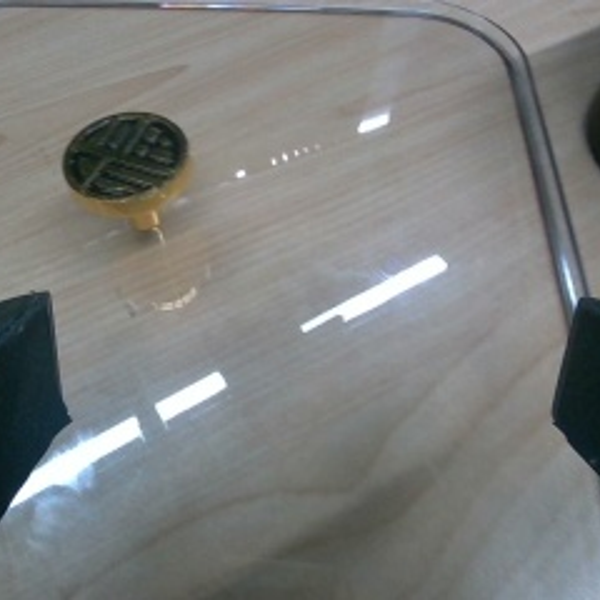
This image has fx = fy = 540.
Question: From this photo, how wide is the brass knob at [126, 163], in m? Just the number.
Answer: 0.033

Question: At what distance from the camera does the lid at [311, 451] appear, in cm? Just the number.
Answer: 13.3

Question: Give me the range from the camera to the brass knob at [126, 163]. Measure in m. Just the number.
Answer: 0.138

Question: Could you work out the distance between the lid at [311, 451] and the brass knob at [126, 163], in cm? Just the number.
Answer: 8.6

